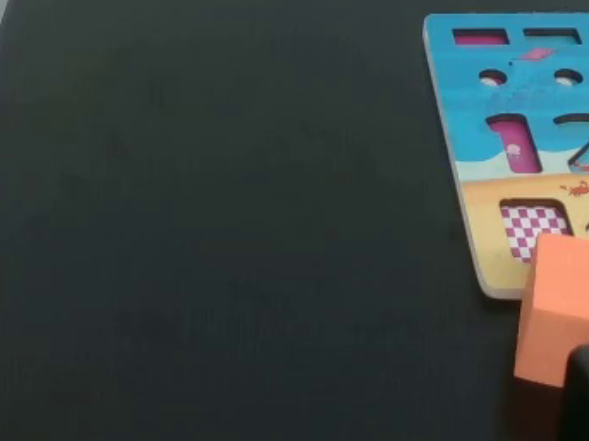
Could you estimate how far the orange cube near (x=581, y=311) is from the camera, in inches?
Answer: 13.1 in
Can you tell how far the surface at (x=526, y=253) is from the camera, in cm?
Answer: 39.5 cm
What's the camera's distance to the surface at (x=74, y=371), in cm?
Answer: 33.9 cm
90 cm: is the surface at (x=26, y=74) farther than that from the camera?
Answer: no
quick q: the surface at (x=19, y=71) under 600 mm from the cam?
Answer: yes
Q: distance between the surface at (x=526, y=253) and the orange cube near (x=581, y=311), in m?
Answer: 0.064 m
